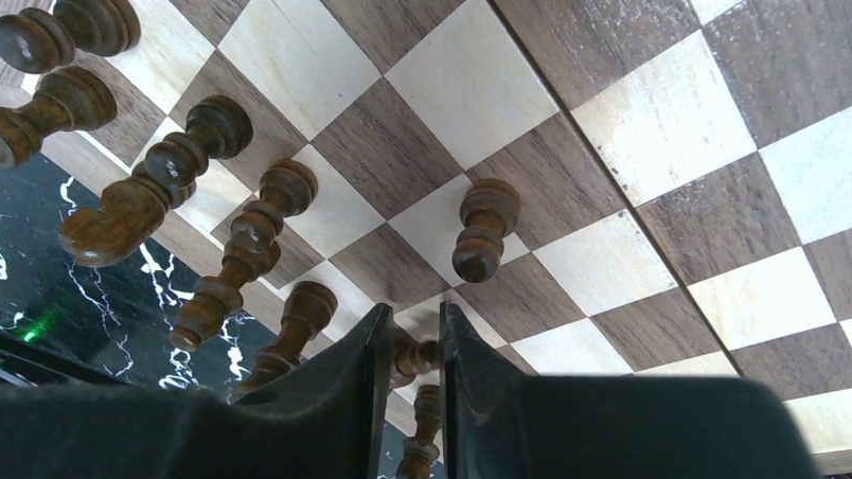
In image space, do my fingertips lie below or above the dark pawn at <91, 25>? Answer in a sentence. In the picture, the fingertips are below the dark pawn at <91, 25>.
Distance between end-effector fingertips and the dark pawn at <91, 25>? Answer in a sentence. The distance from the fingertips to the dark pawn at <91, 25> is 0.110 m.
